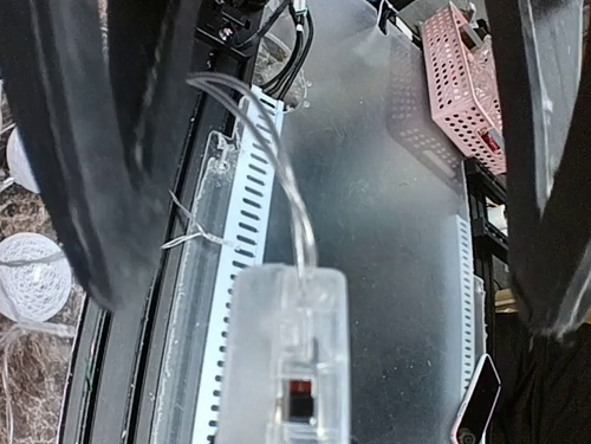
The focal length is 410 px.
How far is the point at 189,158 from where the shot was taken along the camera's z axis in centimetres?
30.6

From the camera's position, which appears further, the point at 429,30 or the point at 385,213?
the point at 429,30

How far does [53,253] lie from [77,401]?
94 millimetres

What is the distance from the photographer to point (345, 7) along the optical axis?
0.544 m

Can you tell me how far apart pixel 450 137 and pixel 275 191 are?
39.0 centimetres

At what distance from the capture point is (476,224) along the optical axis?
1.982 feet

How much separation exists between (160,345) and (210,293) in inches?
2.14

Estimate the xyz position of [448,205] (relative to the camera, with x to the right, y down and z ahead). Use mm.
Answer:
(223, -24, 564)

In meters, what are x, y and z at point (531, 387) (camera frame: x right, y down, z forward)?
(0.472, 0.326, 0.668)

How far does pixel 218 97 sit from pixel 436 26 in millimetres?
544

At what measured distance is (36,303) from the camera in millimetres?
175

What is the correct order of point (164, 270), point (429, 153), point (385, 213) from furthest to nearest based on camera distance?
point (429, 153), point (385, 213), point (164, 270)

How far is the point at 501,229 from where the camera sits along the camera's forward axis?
659mm

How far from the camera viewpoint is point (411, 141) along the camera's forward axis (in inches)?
21.41

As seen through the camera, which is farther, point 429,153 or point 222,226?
point 429,153

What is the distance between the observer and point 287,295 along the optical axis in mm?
62

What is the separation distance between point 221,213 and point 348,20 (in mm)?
385

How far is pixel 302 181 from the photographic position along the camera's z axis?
379 mm

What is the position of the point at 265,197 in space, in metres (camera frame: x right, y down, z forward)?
(-0.026, -0.021, 0.343)

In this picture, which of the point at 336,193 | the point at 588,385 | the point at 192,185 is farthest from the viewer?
the point at 588,385

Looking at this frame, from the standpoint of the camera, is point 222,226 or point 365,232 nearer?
point 222,226

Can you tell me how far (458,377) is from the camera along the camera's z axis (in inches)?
18.66

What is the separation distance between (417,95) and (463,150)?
0.123m
